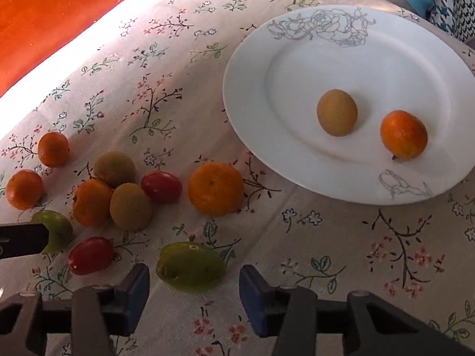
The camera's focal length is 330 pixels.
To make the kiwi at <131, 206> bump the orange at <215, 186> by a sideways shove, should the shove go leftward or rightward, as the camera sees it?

Rightward

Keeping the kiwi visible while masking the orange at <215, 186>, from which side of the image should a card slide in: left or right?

Right

